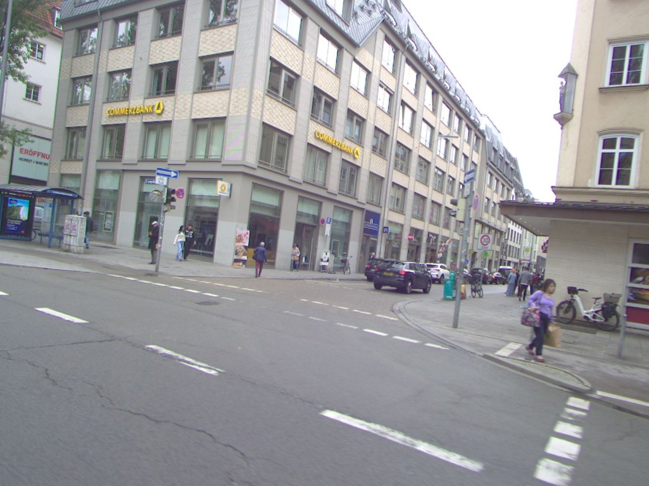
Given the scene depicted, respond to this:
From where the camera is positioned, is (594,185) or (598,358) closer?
(598,358)

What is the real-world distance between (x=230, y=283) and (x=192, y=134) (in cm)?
1248

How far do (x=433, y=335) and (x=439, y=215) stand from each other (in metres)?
39.9

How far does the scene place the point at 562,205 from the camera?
13.6 metres

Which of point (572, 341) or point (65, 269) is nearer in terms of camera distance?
point (572, 341)

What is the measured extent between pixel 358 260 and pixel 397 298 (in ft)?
53.3

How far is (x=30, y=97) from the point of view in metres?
43.8

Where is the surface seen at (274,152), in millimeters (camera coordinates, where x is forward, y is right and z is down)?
(25177, -2714, -4766)

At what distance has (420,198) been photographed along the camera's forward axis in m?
43.3

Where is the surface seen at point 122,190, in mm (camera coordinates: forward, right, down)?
(28786, -12485, -3114)

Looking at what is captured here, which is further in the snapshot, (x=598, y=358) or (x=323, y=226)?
(x=323, y=226)

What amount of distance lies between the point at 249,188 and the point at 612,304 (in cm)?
1696

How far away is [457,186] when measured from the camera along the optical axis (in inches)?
2045

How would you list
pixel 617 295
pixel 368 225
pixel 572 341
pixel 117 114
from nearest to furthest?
pixel 572 341
pixel 617 295
pixel 117 114
pixel 368 225

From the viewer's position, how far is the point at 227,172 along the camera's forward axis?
24.0m

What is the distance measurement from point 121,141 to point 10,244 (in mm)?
14392

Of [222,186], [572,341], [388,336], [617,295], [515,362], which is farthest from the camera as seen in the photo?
[222,186]

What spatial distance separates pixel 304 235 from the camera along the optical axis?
93.9 ft

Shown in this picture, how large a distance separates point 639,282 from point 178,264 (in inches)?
714

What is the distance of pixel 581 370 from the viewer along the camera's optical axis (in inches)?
312

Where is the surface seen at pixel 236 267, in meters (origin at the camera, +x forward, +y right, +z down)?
(23.42, -4.46, 1.20)

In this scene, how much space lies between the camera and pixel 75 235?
2008 centimetres

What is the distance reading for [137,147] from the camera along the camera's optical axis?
91.8 ft
